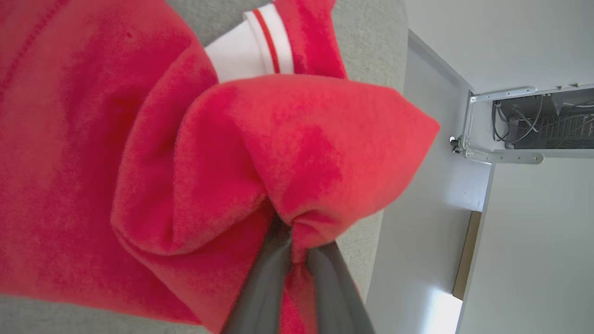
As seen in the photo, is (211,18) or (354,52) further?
(354,52)

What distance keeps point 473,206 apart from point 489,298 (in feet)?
1.212

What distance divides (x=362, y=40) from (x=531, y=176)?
1.000 m

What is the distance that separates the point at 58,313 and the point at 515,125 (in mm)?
1468

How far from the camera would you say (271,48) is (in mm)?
142

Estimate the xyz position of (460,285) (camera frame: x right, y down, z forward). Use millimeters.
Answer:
(728, 524, 982)

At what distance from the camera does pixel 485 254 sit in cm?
88.9

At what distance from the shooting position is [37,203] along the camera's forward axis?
8.0 centimetres

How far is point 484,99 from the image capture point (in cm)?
92.2

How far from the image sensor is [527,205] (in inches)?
31.27

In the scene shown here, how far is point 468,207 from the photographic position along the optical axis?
98.0 cm

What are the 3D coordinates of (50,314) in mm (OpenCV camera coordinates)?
(-116, 71, 101)

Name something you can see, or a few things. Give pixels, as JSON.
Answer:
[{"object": "garment", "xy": [195, 152]}]

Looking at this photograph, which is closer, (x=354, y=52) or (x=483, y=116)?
(x=354, y=52)

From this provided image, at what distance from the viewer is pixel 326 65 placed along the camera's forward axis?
0.142m

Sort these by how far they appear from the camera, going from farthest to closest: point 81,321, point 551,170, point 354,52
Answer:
point 551,170, point 354,52, point 81,321

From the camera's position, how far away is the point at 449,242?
3.060 feet

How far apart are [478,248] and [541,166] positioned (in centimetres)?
38.6
